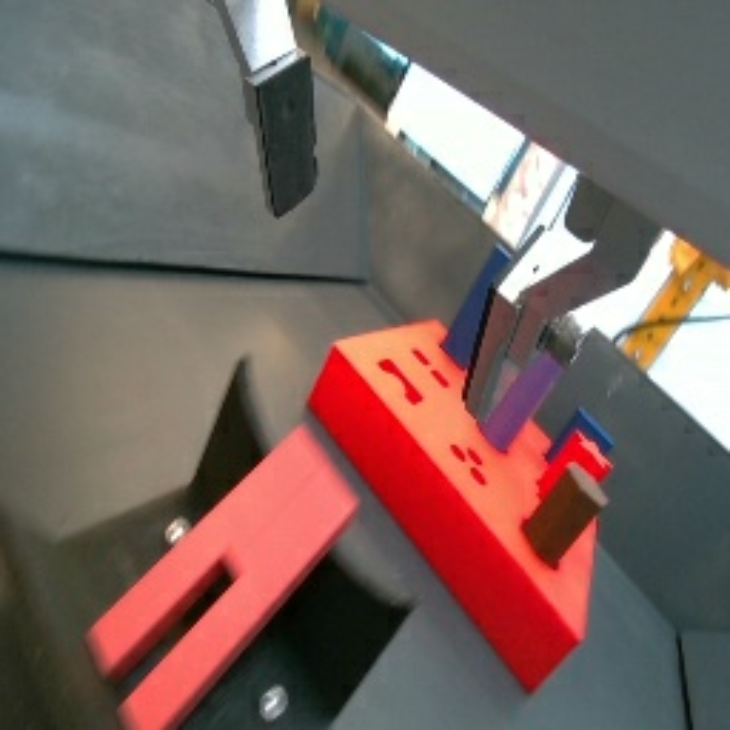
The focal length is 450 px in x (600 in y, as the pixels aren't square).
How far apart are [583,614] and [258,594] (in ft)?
0.784

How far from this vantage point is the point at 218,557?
0.179 meters

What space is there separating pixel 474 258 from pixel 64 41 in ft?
1.535

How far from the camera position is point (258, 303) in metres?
0.436

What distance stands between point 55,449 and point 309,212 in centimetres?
37.6

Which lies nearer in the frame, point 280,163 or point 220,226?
point 280,163

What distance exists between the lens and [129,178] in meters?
0.352

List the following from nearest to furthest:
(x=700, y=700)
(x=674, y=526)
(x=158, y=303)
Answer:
(x=158, y=303) < (x=700, y=700) < (x=674, y=526)

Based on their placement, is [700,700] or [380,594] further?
[700,700]

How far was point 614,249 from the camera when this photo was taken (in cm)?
8.7

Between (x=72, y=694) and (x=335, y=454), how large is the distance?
9.04 inches

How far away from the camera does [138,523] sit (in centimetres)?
21.4

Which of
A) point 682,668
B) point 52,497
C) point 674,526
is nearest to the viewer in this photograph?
point 52,497

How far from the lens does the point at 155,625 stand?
0.167 meters

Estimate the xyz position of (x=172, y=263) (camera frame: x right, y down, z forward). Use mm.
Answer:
(-158, -65, 381)

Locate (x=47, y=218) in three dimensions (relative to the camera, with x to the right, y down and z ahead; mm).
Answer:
(-211, -75, 300)

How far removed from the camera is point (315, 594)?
0.675 ft

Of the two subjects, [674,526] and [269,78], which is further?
[674,526]

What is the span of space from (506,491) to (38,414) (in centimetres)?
31.5

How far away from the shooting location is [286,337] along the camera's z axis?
42.4cm

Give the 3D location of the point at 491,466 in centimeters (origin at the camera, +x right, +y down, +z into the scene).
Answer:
(11.3, 6.3, 37.0)

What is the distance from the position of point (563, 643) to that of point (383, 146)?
538mm

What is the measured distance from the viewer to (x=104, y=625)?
0.164 m
